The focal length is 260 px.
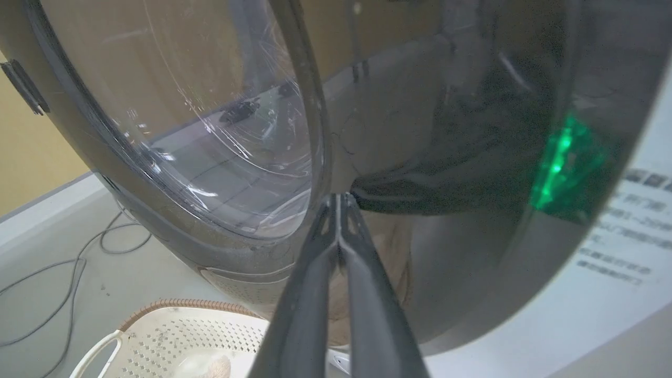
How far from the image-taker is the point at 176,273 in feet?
2.11

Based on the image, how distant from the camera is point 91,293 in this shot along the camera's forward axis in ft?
2.01

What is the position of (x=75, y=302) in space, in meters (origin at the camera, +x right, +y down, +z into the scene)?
(-0.639, 0.282, 0.596)

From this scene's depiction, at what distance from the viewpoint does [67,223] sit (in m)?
0.80

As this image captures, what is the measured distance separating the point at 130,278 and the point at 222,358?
0.36 metres

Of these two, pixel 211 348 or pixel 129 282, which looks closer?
pixel 211 348

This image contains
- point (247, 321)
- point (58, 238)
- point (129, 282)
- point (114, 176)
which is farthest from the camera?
point (58, 238)

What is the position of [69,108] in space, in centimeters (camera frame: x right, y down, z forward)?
(-30.0, -8.9, 27.5)

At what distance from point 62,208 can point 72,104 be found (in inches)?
33.80

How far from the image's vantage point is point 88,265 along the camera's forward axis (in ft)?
2.21

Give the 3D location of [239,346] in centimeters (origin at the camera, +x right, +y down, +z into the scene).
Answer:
(-18.1, 29.9, 47.7)

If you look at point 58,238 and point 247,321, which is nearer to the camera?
point 247,321

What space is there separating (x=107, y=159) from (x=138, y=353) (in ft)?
1.08

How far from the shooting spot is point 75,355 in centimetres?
50.4

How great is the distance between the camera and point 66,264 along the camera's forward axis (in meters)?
0.68

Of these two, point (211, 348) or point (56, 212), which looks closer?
point (211, 348)

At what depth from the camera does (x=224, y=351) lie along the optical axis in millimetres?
487

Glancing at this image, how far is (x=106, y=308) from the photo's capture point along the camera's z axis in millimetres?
581

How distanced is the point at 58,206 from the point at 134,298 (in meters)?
0.54

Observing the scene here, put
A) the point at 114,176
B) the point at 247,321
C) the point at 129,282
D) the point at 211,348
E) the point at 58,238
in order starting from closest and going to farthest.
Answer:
the point at 114,176, the point at 247,321, the point at 211,348, the point at 129,282, the point at 58,238

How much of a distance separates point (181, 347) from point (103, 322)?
0.832ft

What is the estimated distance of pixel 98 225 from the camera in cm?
78.8

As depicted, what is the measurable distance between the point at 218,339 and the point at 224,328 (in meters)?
0.05
